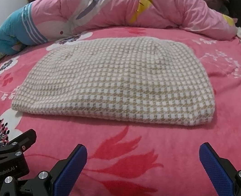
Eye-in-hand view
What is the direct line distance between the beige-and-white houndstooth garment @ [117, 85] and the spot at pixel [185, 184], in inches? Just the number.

7.6

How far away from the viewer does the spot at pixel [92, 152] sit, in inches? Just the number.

8.2

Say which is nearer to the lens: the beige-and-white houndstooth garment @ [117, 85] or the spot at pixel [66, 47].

beige-and-white houndstooth garment @ [117, 85]

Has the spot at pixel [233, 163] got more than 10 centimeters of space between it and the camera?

Yes.

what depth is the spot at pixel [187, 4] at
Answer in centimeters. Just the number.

52.1

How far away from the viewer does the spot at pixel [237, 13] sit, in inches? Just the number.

26.2

